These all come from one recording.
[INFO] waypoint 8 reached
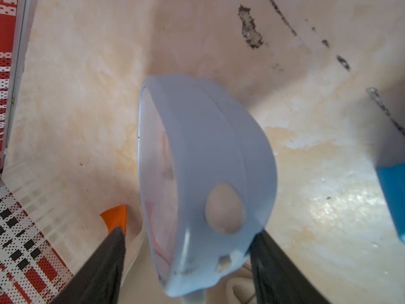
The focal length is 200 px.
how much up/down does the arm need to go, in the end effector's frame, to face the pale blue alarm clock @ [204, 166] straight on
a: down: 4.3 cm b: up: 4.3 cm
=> b: up: 4.3 cm
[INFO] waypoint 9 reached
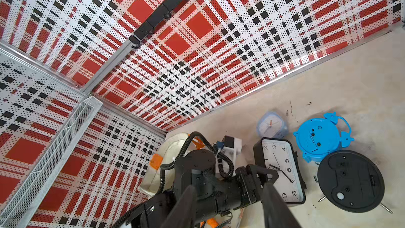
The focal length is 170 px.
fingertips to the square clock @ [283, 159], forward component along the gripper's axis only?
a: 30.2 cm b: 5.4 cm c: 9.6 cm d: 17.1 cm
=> a: 30.2 cm
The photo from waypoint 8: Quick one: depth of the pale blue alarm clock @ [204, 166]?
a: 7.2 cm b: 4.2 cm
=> a: 7.2 cm
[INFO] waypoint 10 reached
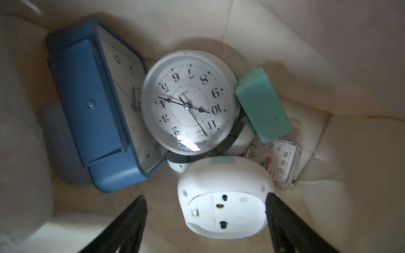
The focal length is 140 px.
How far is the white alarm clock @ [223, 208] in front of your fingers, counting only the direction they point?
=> 2.1 cm
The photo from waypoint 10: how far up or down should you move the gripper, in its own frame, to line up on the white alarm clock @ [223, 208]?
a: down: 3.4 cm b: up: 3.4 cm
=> a: down: 3.4 cm
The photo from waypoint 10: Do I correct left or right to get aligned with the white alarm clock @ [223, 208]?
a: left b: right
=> b: right
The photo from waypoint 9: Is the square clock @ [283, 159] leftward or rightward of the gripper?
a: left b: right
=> b: right
